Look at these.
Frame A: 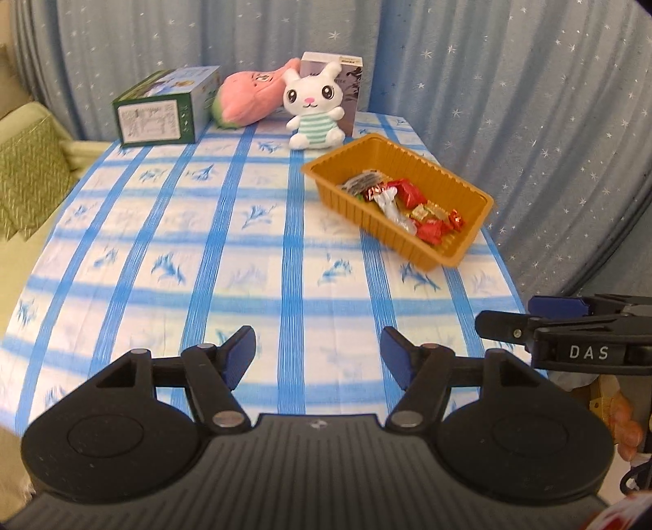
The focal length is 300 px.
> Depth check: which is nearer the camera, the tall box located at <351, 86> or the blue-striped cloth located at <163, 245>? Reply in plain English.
The nearer one is the blue-striped cloth.
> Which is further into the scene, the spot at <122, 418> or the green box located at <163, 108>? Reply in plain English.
It would be the green box located at <163, 108>.
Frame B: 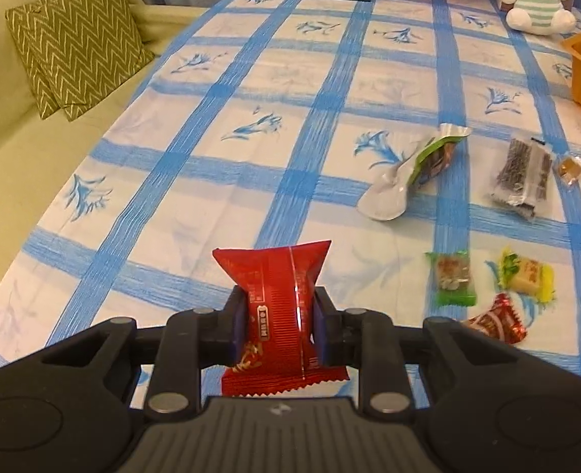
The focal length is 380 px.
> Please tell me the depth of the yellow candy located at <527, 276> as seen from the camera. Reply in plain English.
The depth is 8.5 in.
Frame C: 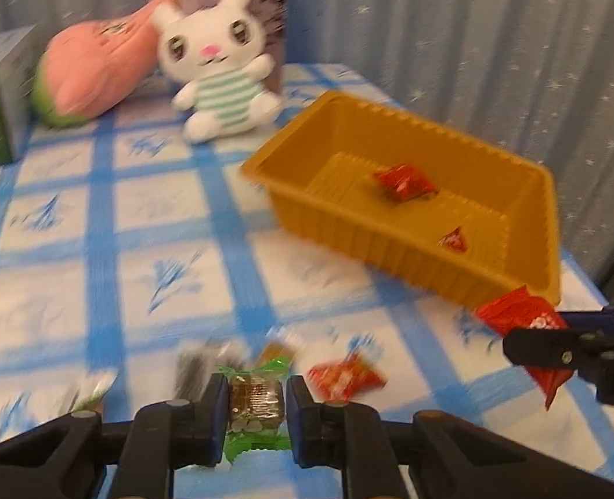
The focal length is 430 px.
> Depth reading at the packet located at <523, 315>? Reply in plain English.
I'd estimate 8.1 in.
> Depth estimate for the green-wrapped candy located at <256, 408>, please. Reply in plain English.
Approximately 5.4 in.
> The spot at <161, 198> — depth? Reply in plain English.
16.3 in, roughly.
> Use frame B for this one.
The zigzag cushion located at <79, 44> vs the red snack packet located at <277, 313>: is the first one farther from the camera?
Yes.
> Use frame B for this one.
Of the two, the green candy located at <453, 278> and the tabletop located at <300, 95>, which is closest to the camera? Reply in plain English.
The green candy is the nearer one.
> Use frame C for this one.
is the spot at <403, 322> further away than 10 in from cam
Yes.
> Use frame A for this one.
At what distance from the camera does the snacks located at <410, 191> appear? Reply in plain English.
Somewhere near 20.1 in.
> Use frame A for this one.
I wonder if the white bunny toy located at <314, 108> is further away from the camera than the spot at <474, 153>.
No.
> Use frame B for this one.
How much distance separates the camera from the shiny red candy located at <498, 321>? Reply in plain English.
The camera is 7.9 in from the shiny red candy located at <498, 321>.
